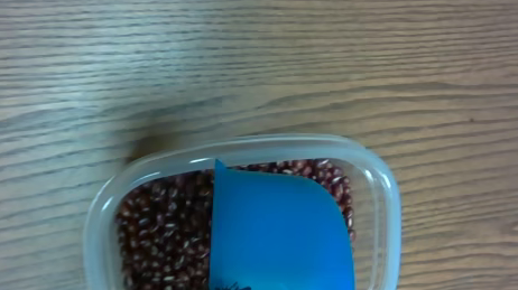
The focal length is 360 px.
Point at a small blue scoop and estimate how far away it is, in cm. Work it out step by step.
Pixel: (280, 240)
Edges: (211, 269), (353, 275)
Size in pixels = sqrt((353 - 211)^2 + (275 - 269)^2) = 142 px
Actual size: about 4.5 cm
Distance = focal length * actual size / size in pixels = 360 * 4.5 / 142 = 11.4 cm
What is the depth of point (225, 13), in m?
0.222
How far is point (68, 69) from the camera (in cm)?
21.1
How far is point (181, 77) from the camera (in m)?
0.225
